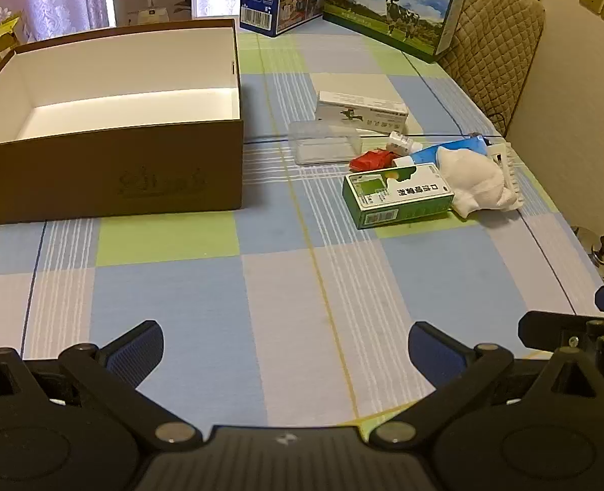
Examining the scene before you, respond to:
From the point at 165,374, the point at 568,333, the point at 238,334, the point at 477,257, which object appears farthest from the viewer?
the point at 477,257

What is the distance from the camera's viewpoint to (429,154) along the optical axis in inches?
17.36

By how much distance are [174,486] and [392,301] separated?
1.058 feet

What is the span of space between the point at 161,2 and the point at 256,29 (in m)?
0.23

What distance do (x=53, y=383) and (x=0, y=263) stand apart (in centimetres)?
35.3

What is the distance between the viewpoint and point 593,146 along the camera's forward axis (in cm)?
74.7

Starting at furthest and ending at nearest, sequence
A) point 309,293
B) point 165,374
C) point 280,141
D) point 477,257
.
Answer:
point 280,141, point 477,257, point 309,293, point 165,374

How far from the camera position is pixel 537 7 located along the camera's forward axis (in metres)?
0.75

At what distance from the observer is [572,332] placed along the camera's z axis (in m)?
0.14

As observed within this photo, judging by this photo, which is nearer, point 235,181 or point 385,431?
point 385,431

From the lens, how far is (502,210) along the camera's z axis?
1.440ft

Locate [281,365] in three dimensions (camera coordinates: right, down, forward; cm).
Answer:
(-1.6, 10.0, 30.2)

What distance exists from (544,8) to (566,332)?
113.4 cm

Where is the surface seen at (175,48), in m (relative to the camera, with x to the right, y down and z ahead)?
(-0.174, -0.273, 0.450)

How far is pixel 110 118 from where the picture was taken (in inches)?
18.19

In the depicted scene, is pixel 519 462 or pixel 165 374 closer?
pixel 519 462

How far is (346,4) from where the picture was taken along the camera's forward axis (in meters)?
0.69

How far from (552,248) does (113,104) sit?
65.2 cm

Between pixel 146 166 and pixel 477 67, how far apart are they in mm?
941

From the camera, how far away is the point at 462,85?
0.91 meters

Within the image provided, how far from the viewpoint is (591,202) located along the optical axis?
78.4cm

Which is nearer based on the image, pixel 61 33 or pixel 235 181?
pixel 235 181

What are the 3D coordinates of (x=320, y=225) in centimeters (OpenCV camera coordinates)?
(1.9, -2.2, 39.8)
